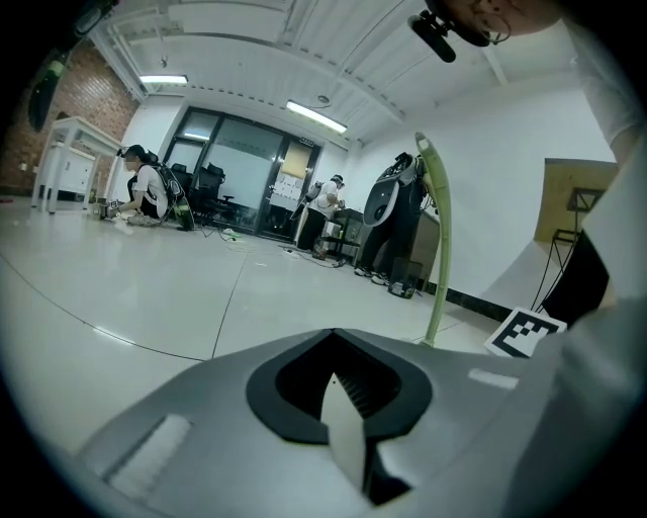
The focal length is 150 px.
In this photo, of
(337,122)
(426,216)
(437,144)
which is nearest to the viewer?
(426,216)

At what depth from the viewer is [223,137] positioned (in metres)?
2.499

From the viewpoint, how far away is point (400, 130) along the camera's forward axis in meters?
2.094

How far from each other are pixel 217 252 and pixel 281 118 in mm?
3539

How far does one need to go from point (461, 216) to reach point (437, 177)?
5.341 ft

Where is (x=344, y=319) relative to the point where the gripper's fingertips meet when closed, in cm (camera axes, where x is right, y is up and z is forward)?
(4.9, -15.4, 37.1)

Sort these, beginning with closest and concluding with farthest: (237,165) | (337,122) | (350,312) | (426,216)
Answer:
(350,312) → (426,216) → (337,122) → (237,165)

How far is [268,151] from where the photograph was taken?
296.1 cm

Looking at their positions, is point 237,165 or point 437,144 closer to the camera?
point 437,144

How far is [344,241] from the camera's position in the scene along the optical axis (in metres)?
2.292

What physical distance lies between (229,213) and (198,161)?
139.7 centimetres

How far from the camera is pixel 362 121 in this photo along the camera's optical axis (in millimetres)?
2509

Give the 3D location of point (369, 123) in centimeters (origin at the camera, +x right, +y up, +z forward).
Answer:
(87.5, 274.6, 250.9)

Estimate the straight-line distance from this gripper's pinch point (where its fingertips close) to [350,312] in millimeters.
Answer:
476

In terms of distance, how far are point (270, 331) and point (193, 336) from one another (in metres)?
0.161

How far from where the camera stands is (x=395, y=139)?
2.184 meters

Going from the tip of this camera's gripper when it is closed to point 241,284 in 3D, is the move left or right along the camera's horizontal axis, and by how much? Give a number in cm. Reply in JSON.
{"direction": "left", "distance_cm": 32.5}

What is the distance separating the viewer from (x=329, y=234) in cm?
317.8

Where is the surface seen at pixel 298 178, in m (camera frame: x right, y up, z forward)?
(-0.666, 1.837, 3.330)

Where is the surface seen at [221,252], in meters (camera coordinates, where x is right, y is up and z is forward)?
(-0.699, 0.028, 0.899)

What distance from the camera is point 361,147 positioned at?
3.186 meters

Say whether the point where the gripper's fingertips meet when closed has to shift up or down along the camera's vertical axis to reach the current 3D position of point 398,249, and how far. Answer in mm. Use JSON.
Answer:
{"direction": "up", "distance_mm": 118}

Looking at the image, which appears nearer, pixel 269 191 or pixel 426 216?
pixel 426 216

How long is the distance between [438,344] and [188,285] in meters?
0.824

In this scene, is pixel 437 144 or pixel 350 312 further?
pixel 437 144

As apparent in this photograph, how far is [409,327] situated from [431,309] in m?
0.456

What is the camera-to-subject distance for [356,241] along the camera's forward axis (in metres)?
2.423
